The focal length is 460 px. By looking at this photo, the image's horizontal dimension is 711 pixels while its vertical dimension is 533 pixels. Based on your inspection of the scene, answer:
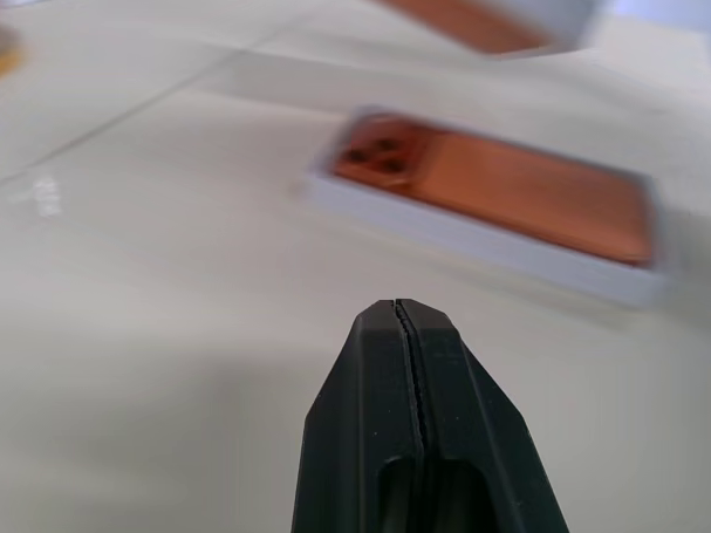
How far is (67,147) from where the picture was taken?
27.1 centimetres

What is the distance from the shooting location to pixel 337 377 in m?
0.071

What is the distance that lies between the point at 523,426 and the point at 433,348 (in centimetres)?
1.7

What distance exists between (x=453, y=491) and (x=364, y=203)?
0.187m

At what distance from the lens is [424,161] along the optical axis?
0.246 m

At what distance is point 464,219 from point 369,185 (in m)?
0.049

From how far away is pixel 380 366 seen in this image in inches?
2.72

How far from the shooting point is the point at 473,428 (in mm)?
61

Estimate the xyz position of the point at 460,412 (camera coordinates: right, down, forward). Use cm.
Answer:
(1.4, 2.0, 6.2)

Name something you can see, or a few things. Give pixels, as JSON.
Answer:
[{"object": "shallow white box", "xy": [480, 243]}]

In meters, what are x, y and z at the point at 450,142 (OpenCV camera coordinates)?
(0.054, -0.071, 0.263)

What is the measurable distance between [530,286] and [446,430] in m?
0.168

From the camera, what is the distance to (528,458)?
0.197 ft

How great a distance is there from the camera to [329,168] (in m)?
0.238

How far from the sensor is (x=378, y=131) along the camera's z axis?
264 millimetres
